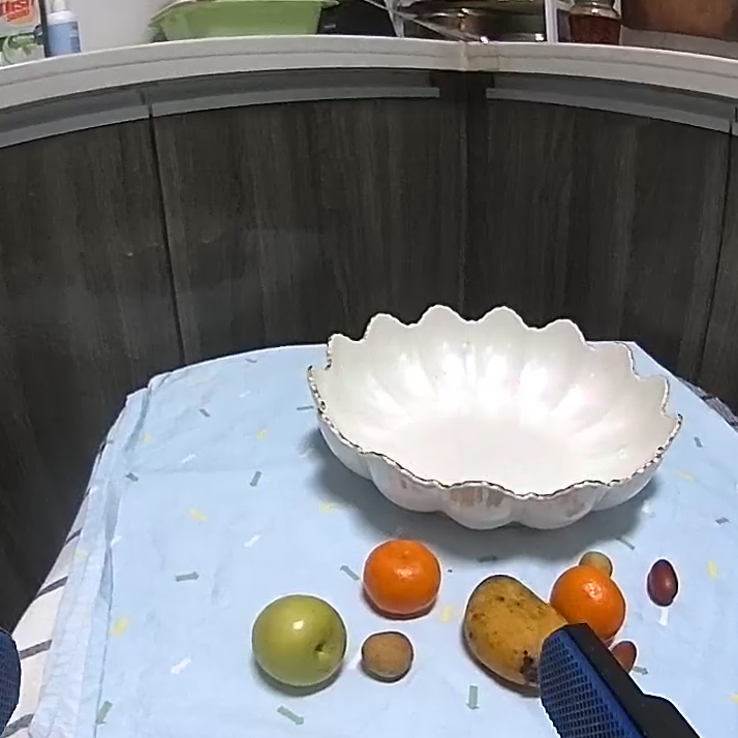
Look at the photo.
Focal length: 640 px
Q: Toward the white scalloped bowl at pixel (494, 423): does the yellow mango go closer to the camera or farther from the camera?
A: farther
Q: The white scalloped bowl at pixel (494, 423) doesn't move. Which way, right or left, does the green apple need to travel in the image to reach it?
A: right
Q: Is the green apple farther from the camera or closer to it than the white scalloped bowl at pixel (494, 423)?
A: closer
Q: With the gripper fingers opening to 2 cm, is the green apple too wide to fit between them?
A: yes
